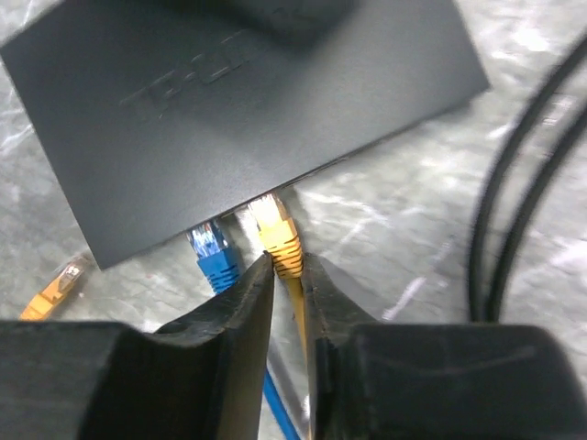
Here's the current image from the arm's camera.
**Hey, is the blue plug seen at [213, 252] off to the left of your fingertips? Write 1 for yes and 0 for no.**
1

**What's the horizontal direction, as seen in this image, that the loose orange plug seen at [55, 289] should be moved to line up with the gripper?**
right

**Moving the loose orange plug seen at [55, 289] horizontally to reach the yellow plug seen at [280, 240]: right or left?**
right

**The loose orange plug seen at [55, 289] is the target. Which way does the switch port have to move in the image to reach it, right or left?**
left

